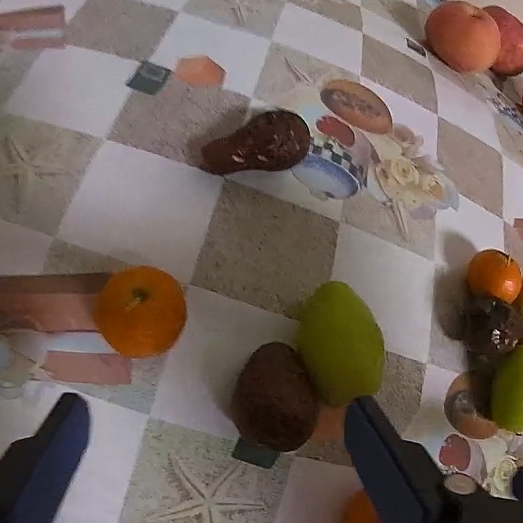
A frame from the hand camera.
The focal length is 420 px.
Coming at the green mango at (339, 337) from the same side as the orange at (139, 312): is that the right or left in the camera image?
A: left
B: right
A
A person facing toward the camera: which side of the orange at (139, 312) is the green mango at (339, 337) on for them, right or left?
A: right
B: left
B
